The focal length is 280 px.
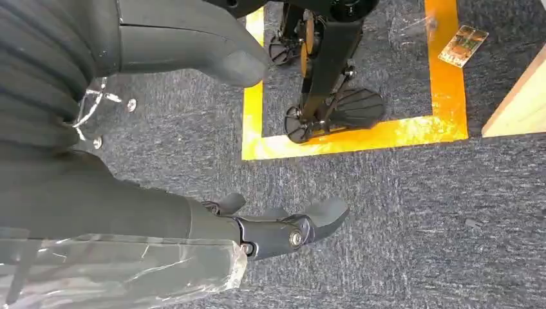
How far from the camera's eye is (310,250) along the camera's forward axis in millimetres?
653

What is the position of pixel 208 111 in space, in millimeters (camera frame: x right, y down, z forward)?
(-205, -144, 884)

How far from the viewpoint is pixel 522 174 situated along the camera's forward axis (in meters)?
0.507

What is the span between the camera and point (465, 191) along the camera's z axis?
54.1cm

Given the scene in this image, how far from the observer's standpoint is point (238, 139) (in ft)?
2.665

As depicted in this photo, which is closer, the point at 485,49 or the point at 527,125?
the point at 527,125

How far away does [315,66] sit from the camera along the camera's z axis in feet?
1.395

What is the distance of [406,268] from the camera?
0.561 meters

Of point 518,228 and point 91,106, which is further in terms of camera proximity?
point 91,106

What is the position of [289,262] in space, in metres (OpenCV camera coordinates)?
(0.038, 0.255, 0.670)

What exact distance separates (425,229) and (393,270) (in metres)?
0.106

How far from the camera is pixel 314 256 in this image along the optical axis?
0.647 m

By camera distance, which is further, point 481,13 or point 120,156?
point 120,156

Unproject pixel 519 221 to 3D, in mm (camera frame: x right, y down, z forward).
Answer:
(444, 118, 497)

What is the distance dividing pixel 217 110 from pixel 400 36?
1.767 ft

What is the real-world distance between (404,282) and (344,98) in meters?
0.420

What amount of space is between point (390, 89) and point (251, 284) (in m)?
0.581

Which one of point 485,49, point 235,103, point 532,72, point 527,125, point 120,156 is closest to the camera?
point 532,72

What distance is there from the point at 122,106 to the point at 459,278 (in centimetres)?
117.2

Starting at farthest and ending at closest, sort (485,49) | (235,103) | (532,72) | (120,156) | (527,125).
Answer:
(120,156) → (235,103) → (485,49) → (527,125) → (532,72)

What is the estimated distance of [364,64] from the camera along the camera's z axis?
68.2cm

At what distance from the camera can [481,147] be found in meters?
0.542

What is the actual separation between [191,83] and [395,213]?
2.425 feet
